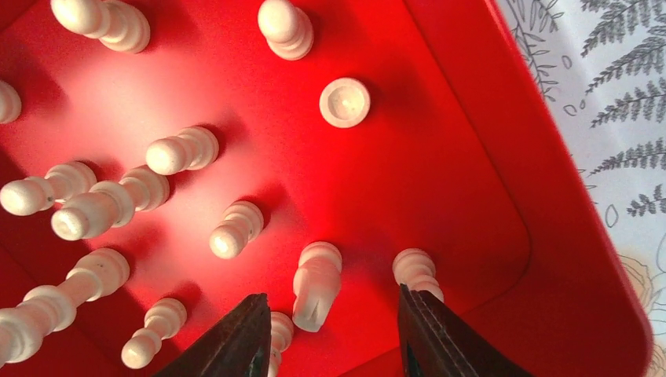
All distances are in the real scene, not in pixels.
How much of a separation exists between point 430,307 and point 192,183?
9.7 cm

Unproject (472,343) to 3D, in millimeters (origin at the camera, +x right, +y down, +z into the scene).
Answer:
(26, 28, 63)

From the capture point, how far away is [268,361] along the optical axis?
93mm

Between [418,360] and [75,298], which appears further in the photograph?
[75,298]

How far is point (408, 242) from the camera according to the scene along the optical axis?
0.13m

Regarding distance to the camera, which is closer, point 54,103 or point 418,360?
point 418,360

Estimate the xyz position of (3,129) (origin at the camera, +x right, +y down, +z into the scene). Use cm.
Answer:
(-12.5, -2.3, 12.6)

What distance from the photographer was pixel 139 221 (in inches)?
5.27

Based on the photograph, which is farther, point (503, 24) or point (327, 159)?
point (327, 159)

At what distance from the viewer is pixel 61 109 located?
0.12 metres

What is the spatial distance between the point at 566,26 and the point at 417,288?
10.3 centimetres

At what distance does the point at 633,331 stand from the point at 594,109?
0.257 ft

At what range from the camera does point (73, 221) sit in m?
0.09

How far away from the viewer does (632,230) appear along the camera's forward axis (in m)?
0.13

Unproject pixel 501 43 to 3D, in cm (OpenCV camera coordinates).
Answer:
(3.3, -2.9, 6.6)

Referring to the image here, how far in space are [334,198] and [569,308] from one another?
0.276ft

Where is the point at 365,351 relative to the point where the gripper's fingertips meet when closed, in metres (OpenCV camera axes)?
(0.012, 0.036, 0.051)

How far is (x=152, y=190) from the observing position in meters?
0.12

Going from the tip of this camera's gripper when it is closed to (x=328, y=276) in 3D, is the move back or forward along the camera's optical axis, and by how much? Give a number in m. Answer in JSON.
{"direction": "forward", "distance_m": 0.021}

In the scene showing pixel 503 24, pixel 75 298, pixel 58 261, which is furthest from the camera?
pixel 58 261

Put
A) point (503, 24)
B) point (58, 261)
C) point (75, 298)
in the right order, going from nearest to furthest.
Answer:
1. point (503, 24)
2. point (75, 298)
3. point (58, 261)

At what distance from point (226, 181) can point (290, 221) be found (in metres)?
0.03

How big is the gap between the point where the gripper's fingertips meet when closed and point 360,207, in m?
0.04

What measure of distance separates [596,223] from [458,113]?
0.197 feet

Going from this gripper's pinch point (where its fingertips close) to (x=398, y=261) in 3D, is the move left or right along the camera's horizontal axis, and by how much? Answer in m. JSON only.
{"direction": "right", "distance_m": 0.023}

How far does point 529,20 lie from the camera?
0.372ft

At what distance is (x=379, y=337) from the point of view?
0.14 metres
